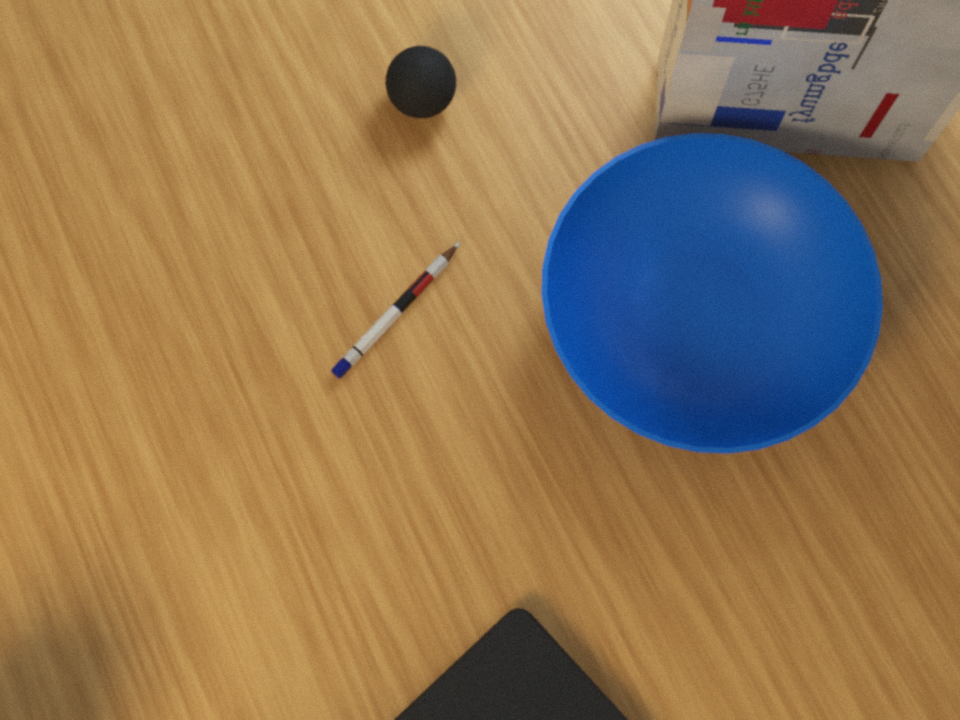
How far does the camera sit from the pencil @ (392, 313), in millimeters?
677 millimetres

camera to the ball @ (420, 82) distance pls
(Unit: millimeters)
682 millimetres

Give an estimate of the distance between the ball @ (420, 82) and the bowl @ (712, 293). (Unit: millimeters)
210 millimetres

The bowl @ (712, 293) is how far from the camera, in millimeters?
681 millimetres

